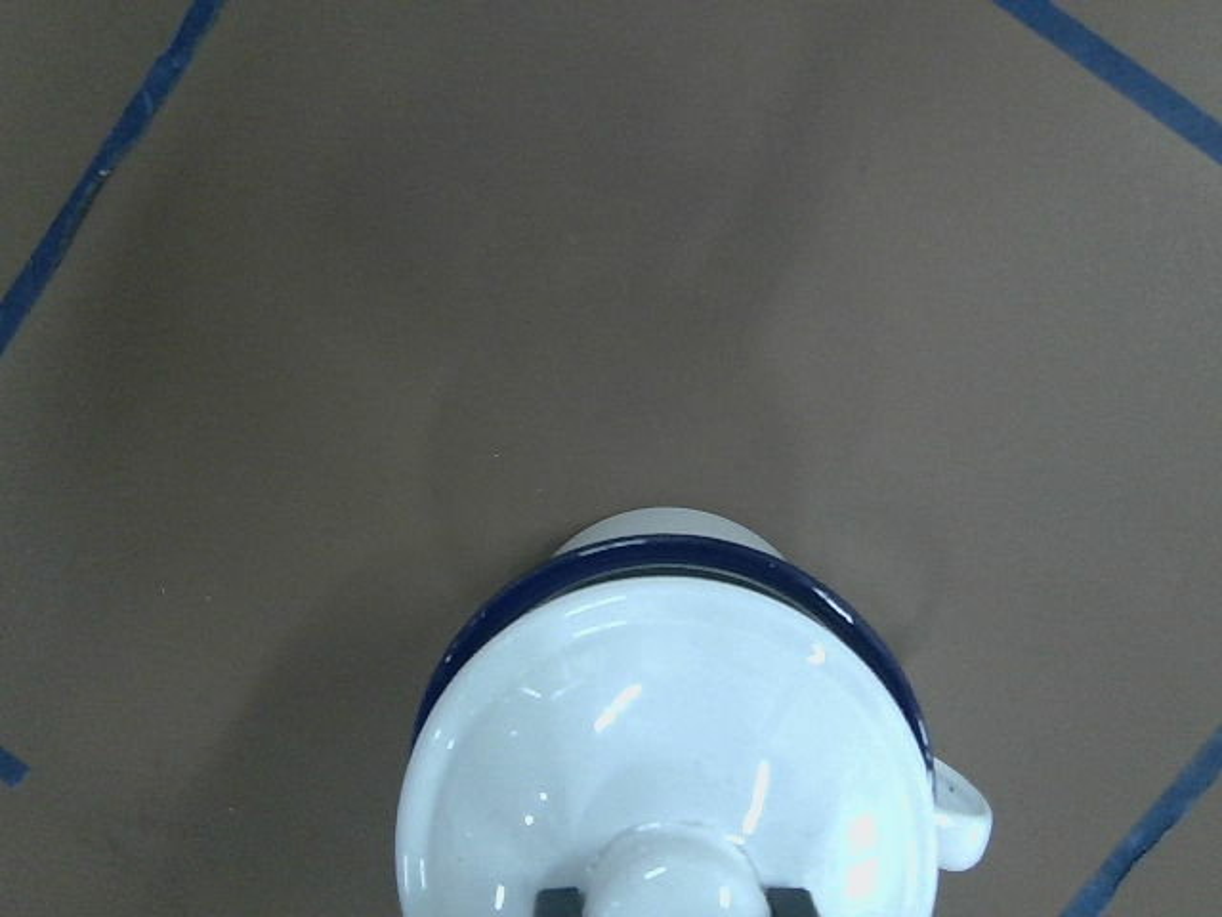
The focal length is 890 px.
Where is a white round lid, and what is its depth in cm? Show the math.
Pixel: (715, 717)
Edge pixels: (417, 746), (917, 746)
Span in the image = 917 - 417 = 500 px
True span ≈ 10.1 cm
Distance = focal length × true span / span in the image = 890 × 10.1 / 500 = 18.0 cm
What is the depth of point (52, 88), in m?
0.295
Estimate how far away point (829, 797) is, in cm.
16.9
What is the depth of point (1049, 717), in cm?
28.0
